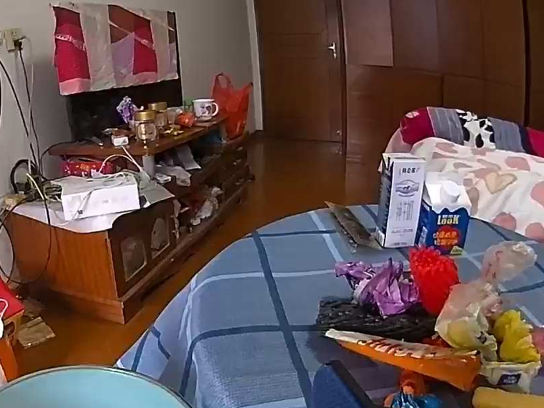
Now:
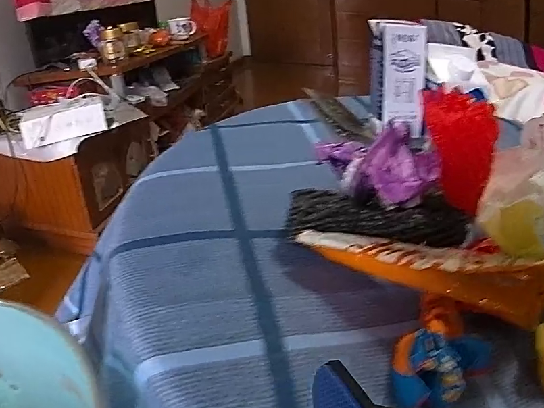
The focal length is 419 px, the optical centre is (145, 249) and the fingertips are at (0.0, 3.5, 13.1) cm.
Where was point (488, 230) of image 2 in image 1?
[440, 334]
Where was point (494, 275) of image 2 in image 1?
[444, 360]
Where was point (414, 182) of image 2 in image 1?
[400, 304]
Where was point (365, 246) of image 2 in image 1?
[367, 341]
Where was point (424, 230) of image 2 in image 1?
[406, 329]
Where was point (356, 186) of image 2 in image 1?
[364, 299]
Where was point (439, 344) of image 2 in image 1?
[408, 399]
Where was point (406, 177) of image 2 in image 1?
[396, 300]
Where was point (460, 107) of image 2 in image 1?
[432, 261]
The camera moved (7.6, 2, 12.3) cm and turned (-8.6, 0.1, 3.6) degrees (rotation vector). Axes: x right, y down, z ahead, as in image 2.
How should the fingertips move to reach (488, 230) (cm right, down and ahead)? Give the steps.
Match in image 1: (440, 334)
Lens distortion: too large to triangulate
Depth ≈ 13.6 cm
Right of the camera ≈ 14.9 cm
Down from the camera ≈ -0.8 cm
From the fingertips = (right, down, depth) - fingertips = (14.9, -0.8, 13.6) - (0.0, 3.5, 13.1) = (14.9, -4.3, 0.5) cm
If I closed now, would that point be between the fingertips? no
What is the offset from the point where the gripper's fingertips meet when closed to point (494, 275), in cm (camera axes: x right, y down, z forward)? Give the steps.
Match in image 1: (444, 360)
Lens distortion: too large to triangulate
Depth ≈ 13.9 cm
Right of the camera ≈ 15.7 cm
Down from the camera ≈ 1.2 cm
From the fingertips = (right, down, depth) - fingertips = (15.7, 1.2, 13.9) - (0.0, 3.5, 13.1) = (15.7, -2.3, 0.8) cm
If I closed now, would that point be between the fingertips? no
